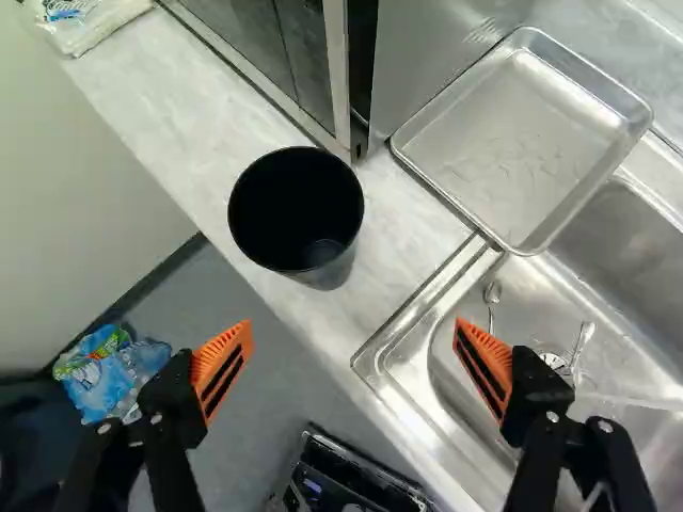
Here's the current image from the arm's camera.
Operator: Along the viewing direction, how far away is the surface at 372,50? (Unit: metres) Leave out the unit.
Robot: 0.189
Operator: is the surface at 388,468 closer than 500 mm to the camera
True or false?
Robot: false
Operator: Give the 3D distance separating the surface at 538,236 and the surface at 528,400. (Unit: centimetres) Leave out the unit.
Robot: 25.8
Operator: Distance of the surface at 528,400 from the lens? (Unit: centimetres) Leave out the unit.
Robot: 10.6
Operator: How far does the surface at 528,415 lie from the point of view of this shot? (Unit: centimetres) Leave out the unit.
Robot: 10.6
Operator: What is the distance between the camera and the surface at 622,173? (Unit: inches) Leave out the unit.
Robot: 13.0
